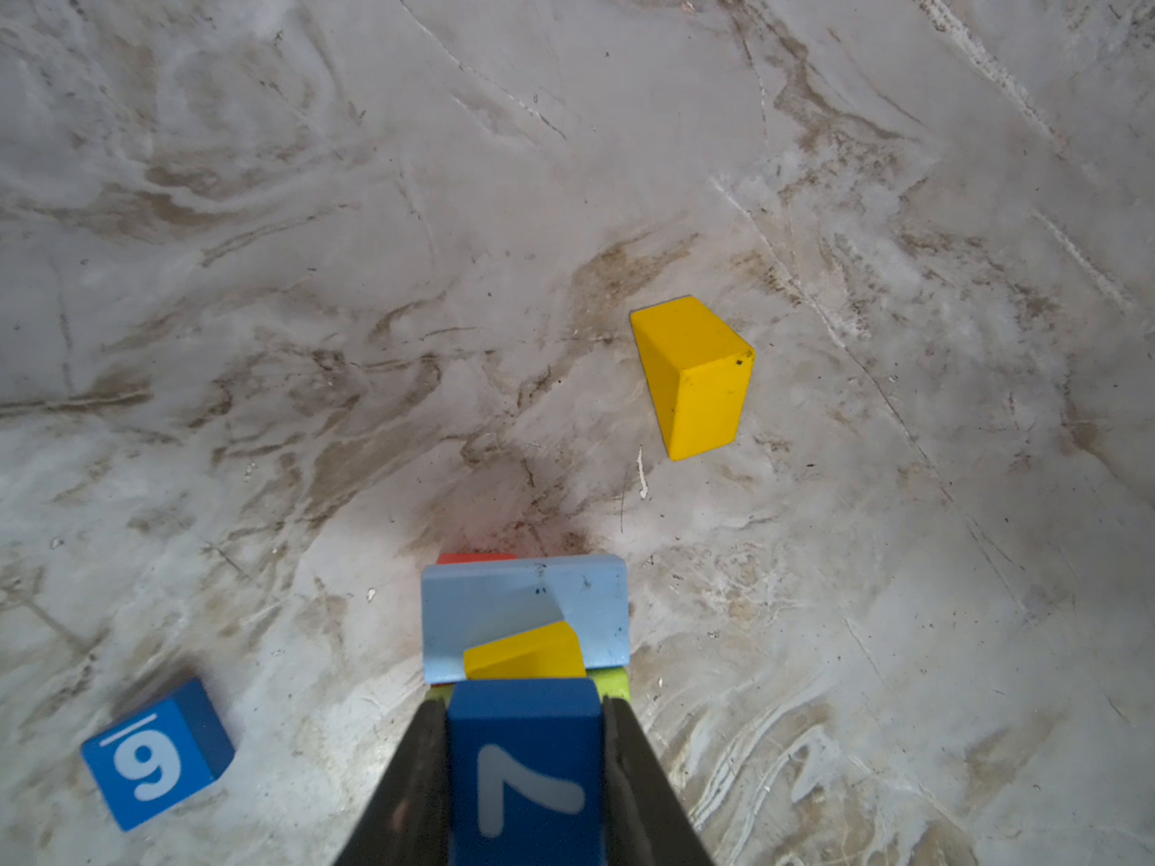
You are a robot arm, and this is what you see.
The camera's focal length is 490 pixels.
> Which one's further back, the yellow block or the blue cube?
yellow block
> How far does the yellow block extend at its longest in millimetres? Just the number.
57
